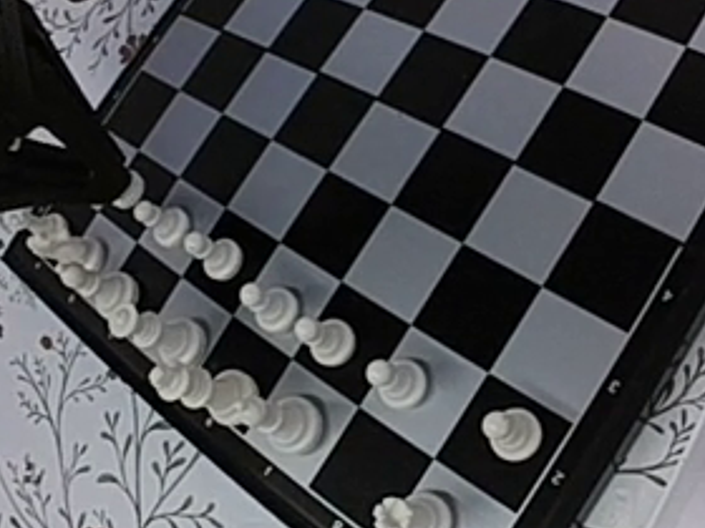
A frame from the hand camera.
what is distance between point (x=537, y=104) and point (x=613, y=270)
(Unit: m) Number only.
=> 0.066
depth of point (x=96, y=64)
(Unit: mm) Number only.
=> 429
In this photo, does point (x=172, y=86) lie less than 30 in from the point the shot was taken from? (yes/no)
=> Yes
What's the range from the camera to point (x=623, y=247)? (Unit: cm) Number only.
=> 25.4
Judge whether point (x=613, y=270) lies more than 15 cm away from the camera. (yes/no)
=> Yes
